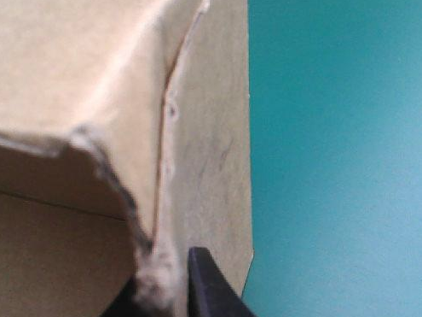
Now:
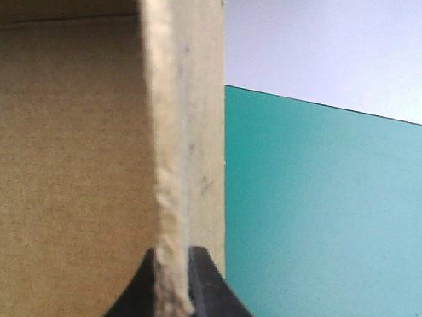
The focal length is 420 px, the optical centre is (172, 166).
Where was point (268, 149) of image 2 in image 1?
[357, 6]
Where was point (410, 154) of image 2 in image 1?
out of view
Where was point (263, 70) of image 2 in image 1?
out of view
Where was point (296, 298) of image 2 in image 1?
[380, 210]
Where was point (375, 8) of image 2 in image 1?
out of view
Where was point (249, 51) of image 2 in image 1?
out of view
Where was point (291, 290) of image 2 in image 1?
[371, 198]
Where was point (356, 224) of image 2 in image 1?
out of view
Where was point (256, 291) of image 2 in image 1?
[308, 192]
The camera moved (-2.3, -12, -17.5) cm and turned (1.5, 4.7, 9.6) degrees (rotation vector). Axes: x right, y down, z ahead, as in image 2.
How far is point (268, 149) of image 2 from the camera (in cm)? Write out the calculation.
In image 1: (357, 6)
Lens distortion: small
With the camera's turn undone = (357, 6) rotated by (-1.5, -4.7, -9.6) degrees = (289, -2)
Disparity in y = -2 - 149 = -151 px
Pixels from centre = -2 - 166 = -168 px
Depth = (focal length · move down - pixels from centre · move ahead) / disparity = (420 · (-12) - (-168) · (-17.5)) / (-151) = (-5040 - 2940) / (-151) = -7980 / (-151) = 52.8 cm
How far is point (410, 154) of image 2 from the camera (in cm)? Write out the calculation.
In image 1: out of view, so can't triangulate
Depth ≈ 47.6 cm
